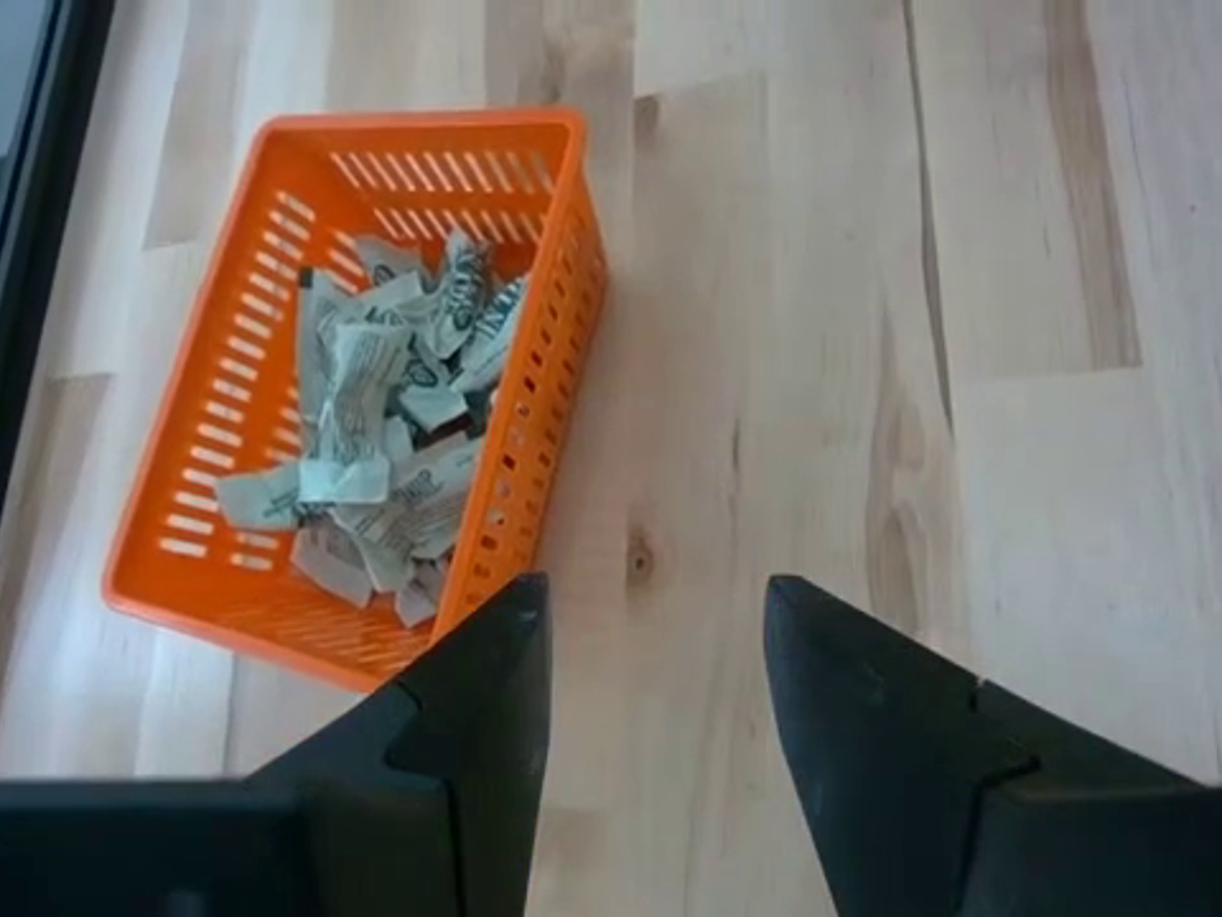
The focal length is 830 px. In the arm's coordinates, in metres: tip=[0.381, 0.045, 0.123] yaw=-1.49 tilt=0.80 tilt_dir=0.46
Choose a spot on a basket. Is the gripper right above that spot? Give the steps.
Basket: at (400, 177)
Going straight down, the gripper lands at: (789, 698)
Error right in the image ~ -0.096 m
Error up in the image ~ 0.152 m
Image right, in the arm's axes = (cos(yaw), sin(yaw)) = (cos(-1.49), sin(-1.49)) = (0.081, -0.997)
Image up, in the arm's axes = (-sin(yaw), cos(yaw)) = (0.997, 0.081)
Move = error right * image right + error up * image up = -0.096 * (0.081, -0.997) + 0.152 * (0.997, 0.081) = (0.144, 0.108) m
Target = tip + move = (0.381, 0.045) + (0.144, 0.108) = (0.525, 0.153) m
Length of the move = sqrt(0.144**2 + 0.108**2) = 0.180 m
Lined up (within 0.02 m)? 0.180 >= 0.02, so no
